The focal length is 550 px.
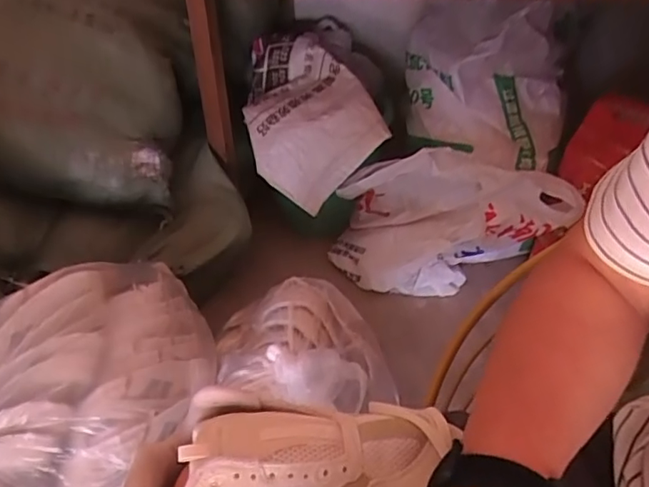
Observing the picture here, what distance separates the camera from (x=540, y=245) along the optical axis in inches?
44.66

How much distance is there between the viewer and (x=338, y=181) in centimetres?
118.0

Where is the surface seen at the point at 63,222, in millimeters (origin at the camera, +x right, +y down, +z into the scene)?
(-512, -41, 1041)

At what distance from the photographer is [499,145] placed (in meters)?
1.102

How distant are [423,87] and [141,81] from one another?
0.573 m

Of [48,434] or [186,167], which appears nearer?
[48,434]

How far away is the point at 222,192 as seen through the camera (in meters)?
1.208

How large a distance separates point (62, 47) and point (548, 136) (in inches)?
35.54

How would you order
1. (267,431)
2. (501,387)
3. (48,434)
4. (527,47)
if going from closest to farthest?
(501,387)
(267,431)
(48,434)
(527,47)

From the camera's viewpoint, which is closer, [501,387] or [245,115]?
[501,387]

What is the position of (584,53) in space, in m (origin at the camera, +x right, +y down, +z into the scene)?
(0.538, -0.396, 1.173)

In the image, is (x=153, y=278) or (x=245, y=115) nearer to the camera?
(x=153, y=278)

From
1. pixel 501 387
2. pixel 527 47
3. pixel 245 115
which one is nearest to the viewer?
pixel 501 387

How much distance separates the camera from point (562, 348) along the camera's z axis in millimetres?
332

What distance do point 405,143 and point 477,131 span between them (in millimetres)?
205

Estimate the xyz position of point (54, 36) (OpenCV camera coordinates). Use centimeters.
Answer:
(-44.8, -34.3, 87.9)

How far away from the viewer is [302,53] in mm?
1204

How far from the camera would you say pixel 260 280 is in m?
1.295

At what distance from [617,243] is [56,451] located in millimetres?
588

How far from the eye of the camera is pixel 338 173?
116.6 cm

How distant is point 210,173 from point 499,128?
614 millimetres

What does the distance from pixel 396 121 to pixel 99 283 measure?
2.605ft

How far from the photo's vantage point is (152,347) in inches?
28.81
